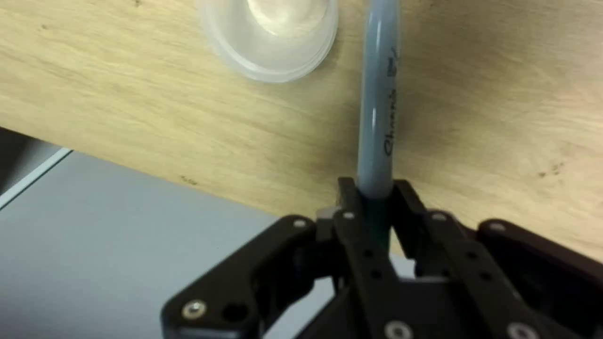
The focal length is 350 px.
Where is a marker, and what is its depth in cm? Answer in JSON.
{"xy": [378, 99], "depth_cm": 14.3}
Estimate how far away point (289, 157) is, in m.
0.452
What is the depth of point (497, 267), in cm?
9.2
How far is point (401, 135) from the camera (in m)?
0.405
